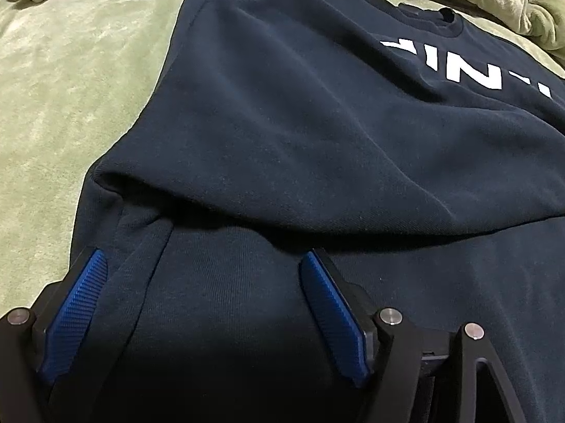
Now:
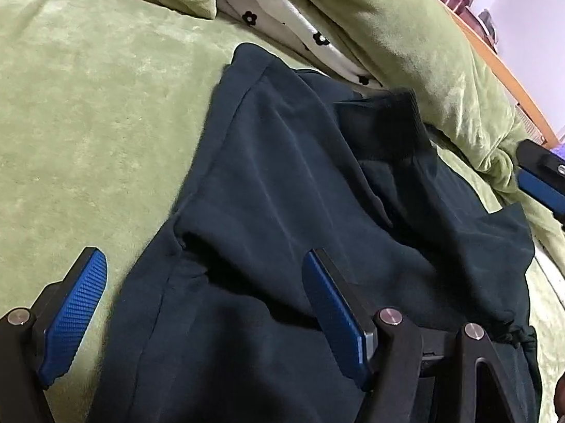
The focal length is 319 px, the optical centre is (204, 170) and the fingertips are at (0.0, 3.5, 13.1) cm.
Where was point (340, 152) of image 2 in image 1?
[335, 24]
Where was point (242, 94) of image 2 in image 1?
[197, 9]
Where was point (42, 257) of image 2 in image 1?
out of view
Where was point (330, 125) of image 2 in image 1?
[312, 0]
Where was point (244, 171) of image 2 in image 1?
[210, 79]
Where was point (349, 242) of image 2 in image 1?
[376, 118]
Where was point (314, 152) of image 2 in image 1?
[301, 35]
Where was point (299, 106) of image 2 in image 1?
out of view
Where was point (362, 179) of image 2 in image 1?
[376, 44]
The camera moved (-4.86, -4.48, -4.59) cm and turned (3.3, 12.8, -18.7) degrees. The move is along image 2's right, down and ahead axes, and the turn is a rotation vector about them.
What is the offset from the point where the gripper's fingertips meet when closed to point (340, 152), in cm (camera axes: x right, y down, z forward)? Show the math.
Match in image 1: (335, 24)
Lens distortion: too large to triangulate
Estimated depth ≈ 24.8 cm
Right of the camera ≈ 11.3 cm
Down from the camera ≈ -1.5 cm
From the fingertips = (right, down, depth) − fingertips = (11.3, -1.5, 24.8) − (0.0, 3.5, 13.1) = (11.3, -5.0, 11.7) cm
Between the fingers? no
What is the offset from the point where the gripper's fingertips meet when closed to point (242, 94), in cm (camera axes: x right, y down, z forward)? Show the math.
Match in image 1: (197, 9)
Lens distortion: too large to triangulate
Estimated depth ≈ 27.1 cm
Right of the camera ≈ 3.3 cm
Down from the camera ≈ -6.6 cm
From the fingertips = (right, down, depth) − fingertips = (3.3, -6.6, 27.1) − (0.0, 3.5, 13.1) = (3.3, -10.1, 14.0) cm
Between the fingers? no
